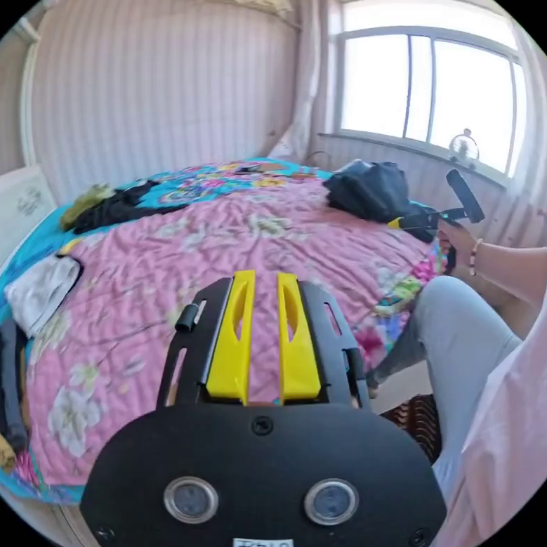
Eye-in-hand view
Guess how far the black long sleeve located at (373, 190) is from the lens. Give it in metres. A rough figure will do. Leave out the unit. 0.88
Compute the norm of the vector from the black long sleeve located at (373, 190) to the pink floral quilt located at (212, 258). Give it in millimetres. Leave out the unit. 838
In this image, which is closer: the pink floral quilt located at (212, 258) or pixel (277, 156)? pink floral quilt located at (212, 258)
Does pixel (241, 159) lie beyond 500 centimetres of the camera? No
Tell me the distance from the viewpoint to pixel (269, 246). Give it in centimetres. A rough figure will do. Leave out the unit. 74
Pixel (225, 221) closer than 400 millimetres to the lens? No
